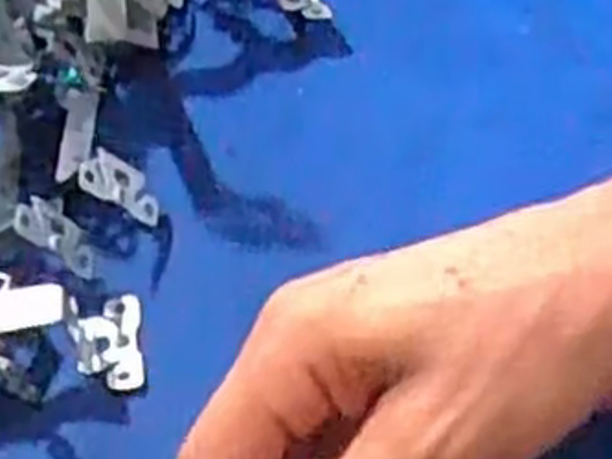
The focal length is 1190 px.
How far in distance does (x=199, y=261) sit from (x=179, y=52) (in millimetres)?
88

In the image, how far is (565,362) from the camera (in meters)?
0.28

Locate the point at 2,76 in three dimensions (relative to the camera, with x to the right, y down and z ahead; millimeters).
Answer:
(-99, -50, 389)

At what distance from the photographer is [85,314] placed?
0.39 metres

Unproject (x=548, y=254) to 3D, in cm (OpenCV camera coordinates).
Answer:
(5.9, 0.6, 28.7)

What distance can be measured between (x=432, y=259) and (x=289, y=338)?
0.04m

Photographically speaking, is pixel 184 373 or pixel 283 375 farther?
pixel 184 373

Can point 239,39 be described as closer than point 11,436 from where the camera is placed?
No

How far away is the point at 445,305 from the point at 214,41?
0.634 ft

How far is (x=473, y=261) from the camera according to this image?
289mm

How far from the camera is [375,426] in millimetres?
288

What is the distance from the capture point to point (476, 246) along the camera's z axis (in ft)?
0.95

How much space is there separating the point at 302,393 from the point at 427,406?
0.03 meters

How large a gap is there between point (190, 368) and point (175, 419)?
0.055ft

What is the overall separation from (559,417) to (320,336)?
60mm

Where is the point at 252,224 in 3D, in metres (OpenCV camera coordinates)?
(-0.018, -0.002, 0.401)

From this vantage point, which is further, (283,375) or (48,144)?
(48,144)

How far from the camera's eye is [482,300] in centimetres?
28.1

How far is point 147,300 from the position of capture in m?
0.39

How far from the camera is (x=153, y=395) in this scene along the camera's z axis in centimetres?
37.3

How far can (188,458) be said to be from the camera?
11.84 inches

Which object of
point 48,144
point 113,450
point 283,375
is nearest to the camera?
point 283,375

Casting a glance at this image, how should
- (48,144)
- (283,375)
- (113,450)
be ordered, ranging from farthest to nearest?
1. (48,144)
2. (113,450)
3. (283,375)
